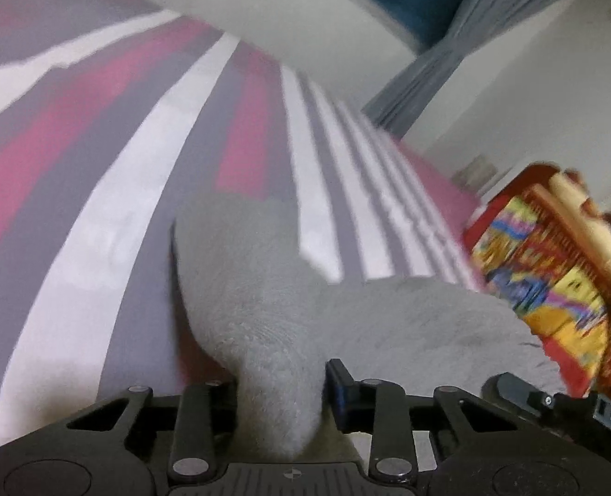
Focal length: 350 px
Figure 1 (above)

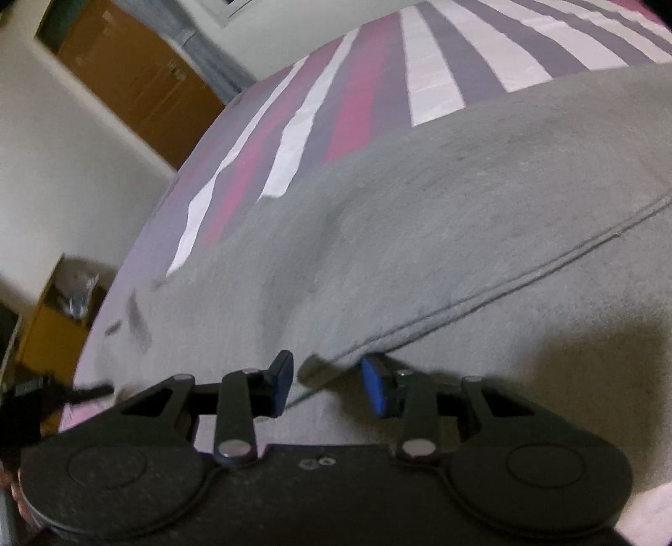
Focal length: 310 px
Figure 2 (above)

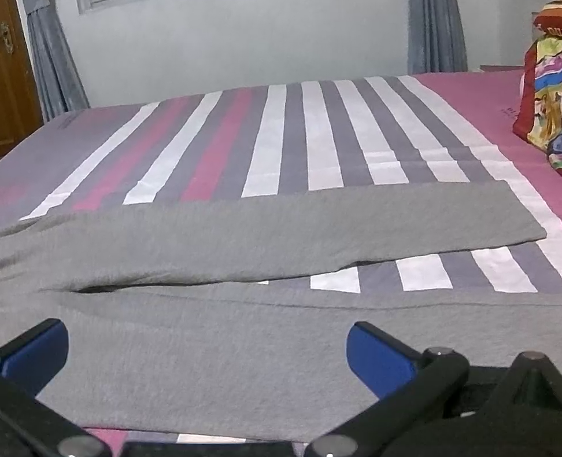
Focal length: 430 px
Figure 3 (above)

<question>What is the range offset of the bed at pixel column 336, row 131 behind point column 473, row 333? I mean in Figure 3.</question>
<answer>50.6 cm.</answer>
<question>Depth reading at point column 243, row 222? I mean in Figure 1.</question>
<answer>22.7 cm.</answer>
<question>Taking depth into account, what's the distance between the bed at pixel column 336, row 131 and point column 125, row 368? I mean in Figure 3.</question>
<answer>66.5 cm.</answer>
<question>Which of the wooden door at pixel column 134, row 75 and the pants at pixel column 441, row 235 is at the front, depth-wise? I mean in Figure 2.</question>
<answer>The pants.</answer>
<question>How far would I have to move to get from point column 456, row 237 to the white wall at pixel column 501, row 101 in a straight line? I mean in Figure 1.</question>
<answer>142.7 cm.</answer>
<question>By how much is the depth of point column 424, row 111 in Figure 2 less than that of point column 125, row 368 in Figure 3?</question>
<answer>10.2 cm.</answer>
